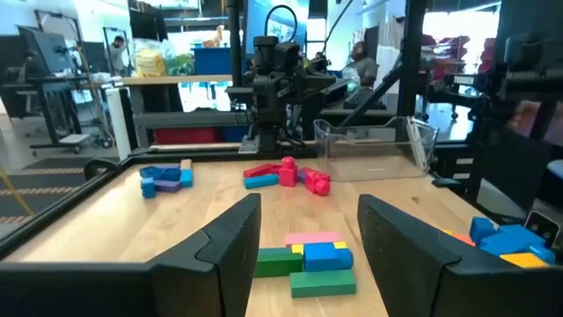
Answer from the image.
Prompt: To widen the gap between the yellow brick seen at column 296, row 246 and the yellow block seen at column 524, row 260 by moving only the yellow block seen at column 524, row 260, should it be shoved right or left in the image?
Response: Right

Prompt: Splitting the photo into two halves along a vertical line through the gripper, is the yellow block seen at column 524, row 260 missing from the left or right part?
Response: Left

